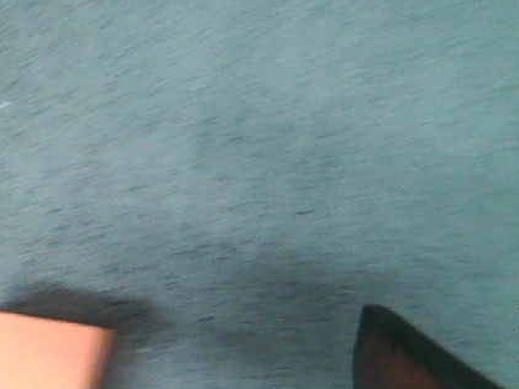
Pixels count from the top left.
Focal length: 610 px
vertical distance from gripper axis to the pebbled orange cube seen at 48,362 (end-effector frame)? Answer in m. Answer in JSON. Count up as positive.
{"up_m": -0.071}
